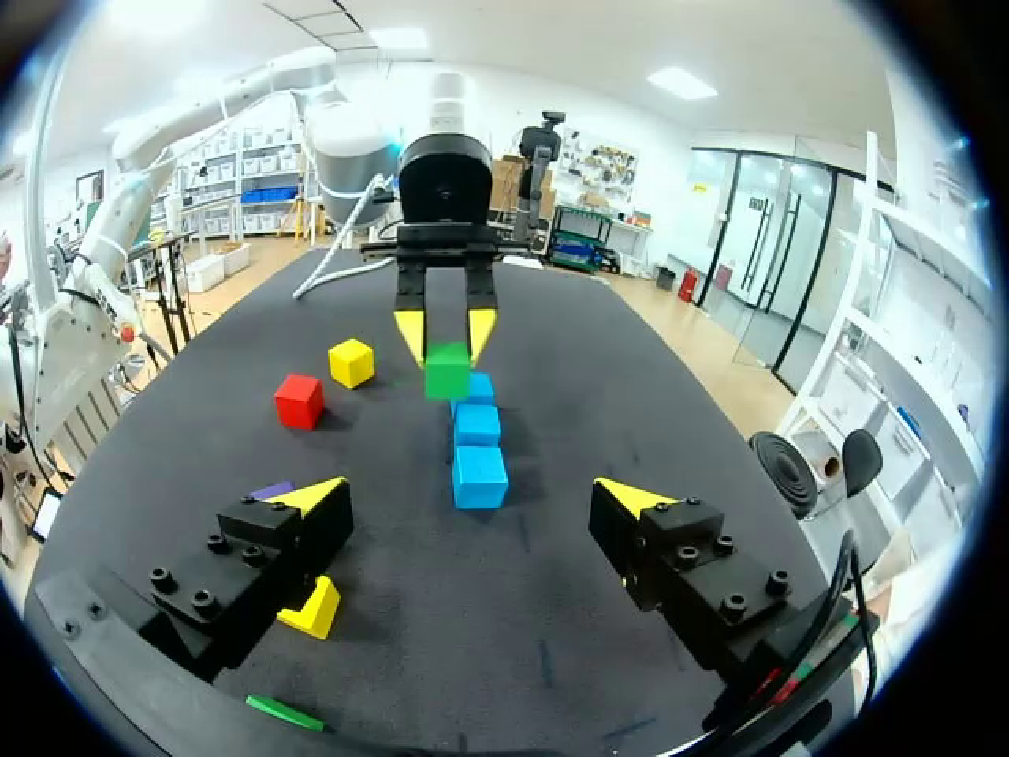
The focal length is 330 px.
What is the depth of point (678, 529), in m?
0.059
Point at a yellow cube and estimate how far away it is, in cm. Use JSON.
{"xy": [352, 358], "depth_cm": 27.3}
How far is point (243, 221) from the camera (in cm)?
349.5
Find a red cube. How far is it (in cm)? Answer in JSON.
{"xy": [300, 395], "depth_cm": 22.2}
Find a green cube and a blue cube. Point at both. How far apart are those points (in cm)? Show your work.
Green cube: at (446, 363), depth ~ 21.6 cm
Blue cube: at (478, 469), depth ~ 19.7 cm
Gap in the image plane ~ 6.8 cm
Depth gap = 21.6 - 19.7 = 1.9 cm
Distance = sqrt(gap in the image plane**2 + depth gap**2) = sqrt(6.8**2 + 1.9**2) = 7.1 cm
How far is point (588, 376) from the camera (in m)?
0.369
